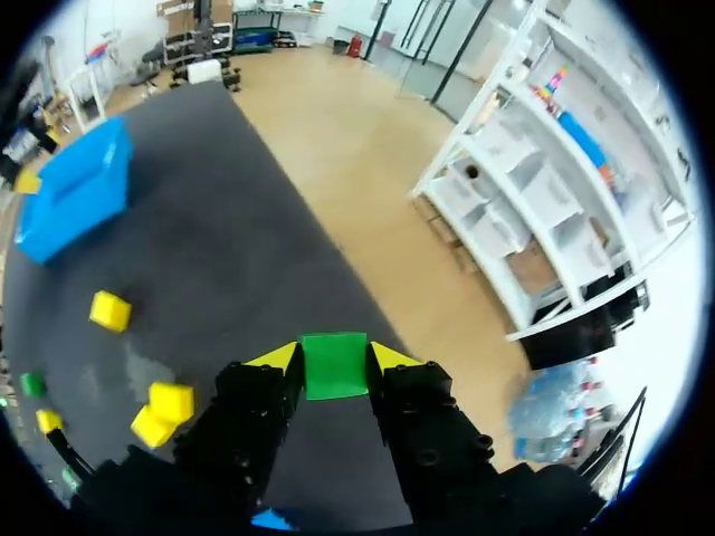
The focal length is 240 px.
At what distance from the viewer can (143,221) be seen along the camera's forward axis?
21.9 cm

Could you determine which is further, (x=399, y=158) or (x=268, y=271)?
(x=399, y=158)

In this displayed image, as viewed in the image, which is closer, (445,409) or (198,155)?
(445,409)

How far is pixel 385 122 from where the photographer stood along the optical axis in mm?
1747

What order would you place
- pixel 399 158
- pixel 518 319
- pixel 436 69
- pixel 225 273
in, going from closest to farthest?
pixel 225 273 < pixel 518 319 < pixel 399 158 < pixel 436 69

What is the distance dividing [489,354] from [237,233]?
133.9 cm

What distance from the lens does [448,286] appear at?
1.176 meters

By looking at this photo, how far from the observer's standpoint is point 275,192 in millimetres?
279

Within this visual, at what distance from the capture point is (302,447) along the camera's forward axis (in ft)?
0.542

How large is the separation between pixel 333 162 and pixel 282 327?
1.341 m

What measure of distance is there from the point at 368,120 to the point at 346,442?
2035 mm

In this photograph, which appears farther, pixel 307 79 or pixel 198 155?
pixel 307 79

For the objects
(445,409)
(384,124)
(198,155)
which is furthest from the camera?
(384,124)

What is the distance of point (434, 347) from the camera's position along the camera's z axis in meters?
1.016

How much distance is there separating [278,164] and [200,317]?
8.76 inches

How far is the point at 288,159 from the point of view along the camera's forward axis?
1304 mm

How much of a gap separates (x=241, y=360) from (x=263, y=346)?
0.082ft

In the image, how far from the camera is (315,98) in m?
1.694

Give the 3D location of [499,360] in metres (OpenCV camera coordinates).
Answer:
(0.884, 0.564, 1.047)

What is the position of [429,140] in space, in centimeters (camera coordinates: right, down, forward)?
(74.4, -106.3, 178.4)

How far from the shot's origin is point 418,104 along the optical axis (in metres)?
2.143

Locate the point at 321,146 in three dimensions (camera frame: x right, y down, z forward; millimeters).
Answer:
(-152, -748, 1415)

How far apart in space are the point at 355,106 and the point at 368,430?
7.222ft
